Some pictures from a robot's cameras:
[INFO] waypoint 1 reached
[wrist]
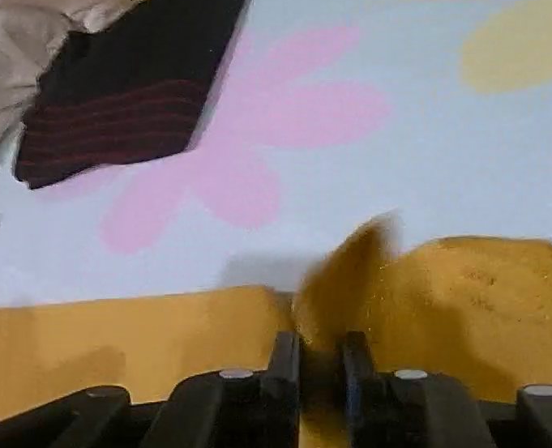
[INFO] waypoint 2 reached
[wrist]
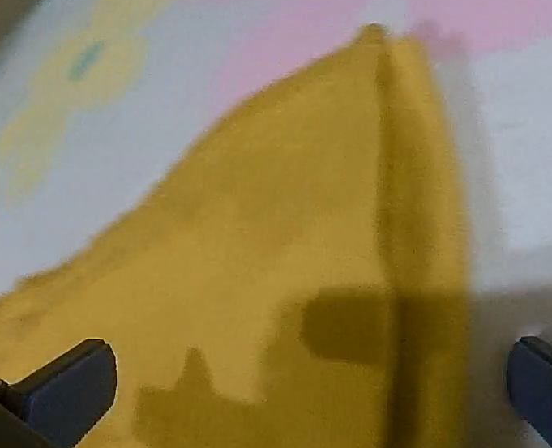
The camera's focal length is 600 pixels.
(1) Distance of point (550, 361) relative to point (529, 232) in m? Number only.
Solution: 0.041
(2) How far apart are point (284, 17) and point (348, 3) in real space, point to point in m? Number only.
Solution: 0.041
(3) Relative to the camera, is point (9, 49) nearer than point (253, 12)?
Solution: nope
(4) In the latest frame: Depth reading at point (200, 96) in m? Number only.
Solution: 0.284
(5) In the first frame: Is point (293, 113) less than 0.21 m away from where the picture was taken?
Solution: nope
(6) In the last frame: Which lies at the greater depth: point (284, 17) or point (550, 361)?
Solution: point (284, 17)
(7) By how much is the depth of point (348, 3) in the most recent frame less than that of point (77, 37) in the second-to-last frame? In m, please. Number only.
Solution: 0.340
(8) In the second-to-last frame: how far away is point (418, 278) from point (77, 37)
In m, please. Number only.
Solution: 0.457
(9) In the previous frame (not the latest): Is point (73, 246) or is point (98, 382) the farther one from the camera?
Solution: point (73, 246)
